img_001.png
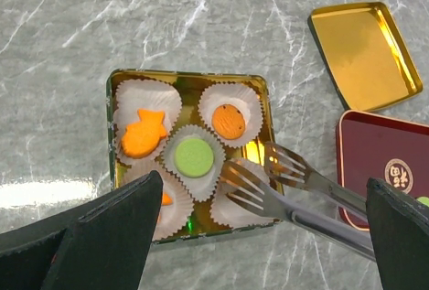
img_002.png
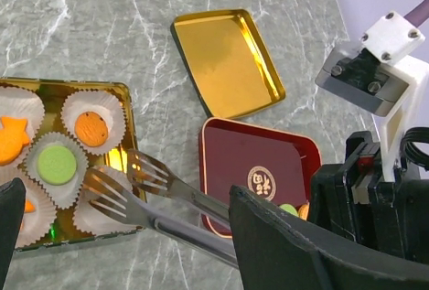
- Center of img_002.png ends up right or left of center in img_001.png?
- right
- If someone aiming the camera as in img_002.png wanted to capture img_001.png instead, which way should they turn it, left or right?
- left
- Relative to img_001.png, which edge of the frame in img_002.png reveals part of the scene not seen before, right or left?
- right
